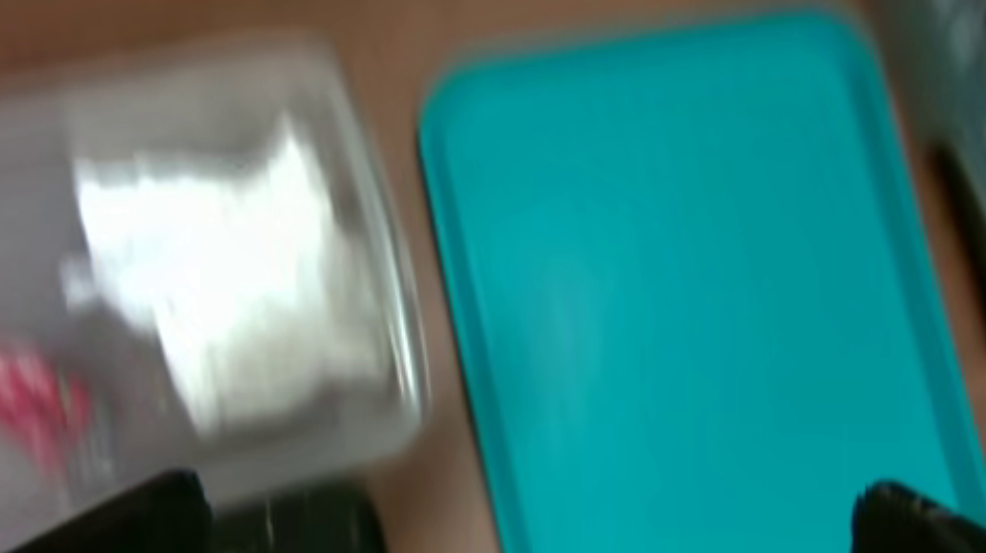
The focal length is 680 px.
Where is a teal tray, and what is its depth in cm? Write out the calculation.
Position in the image: (710, 366)
Opposite edges: (469, 394), (934, 290)
Span in the image = sqrt((934 - 469)^2 + (394 - 290)^2) = 476 px
Physical span ≈ 30.5 cm
Depth = focal length * physical span / span in the image = 680 * 30.5 / 476 = 43.6 cm
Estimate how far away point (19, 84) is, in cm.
38.9
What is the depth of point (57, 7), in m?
0.397
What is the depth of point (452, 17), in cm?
42.8
